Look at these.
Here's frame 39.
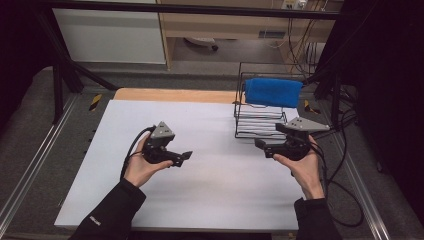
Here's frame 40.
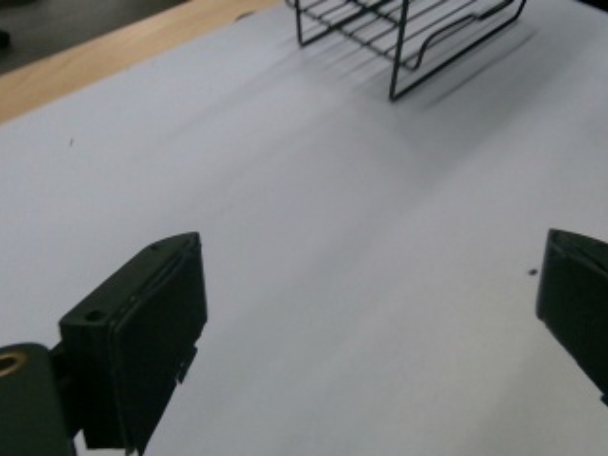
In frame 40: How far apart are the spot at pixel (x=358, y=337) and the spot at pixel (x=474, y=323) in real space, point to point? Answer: ~63mm.
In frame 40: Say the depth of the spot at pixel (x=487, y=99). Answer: ~322mm.
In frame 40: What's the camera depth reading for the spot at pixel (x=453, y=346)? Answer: ~208mm.
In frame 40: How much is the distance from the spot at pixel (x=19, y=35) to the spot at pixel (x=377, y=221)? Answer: ~1757mm.
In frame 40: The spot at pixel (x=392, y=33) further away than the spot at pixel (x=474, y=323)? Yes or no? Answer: Yes.
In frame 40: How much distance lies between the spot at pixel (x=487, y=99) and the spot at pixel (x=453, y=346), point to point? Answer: ~213mm.
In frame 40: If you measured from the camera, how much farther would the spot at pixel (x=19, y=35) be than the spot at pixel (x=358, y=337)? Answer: ~1289mm.
